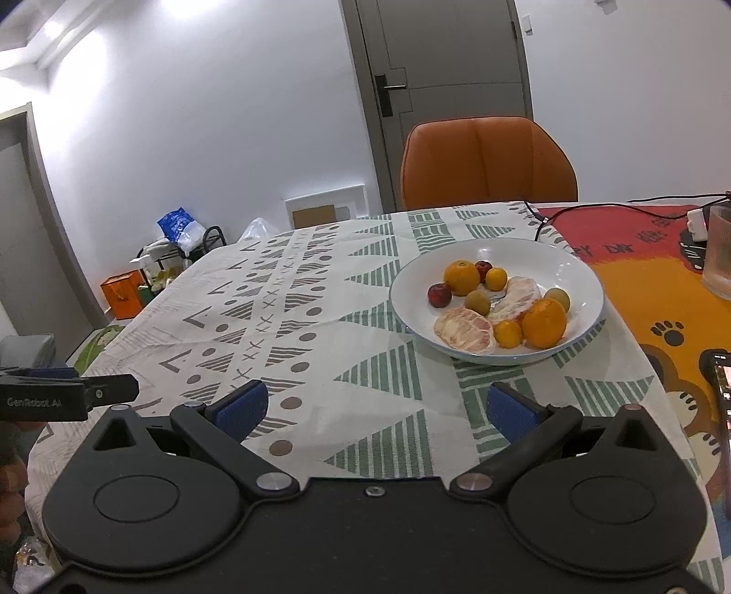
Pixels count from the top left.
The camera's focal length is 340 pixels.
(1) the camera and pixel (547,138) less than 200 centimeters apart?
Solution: Yes
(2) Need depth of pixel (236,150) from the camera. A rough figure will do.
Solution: Around 168 centimeters
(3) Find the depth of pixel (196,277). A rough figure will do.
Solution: Around 57 centimeters
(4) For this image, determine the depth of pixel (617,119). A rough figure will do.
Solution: Around 79 centimeters
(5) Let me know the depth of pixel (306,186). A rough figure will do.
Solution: Around 178 centimeters
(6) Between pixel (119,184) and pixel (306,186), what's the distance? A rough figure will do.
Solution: Around 140 centimeters
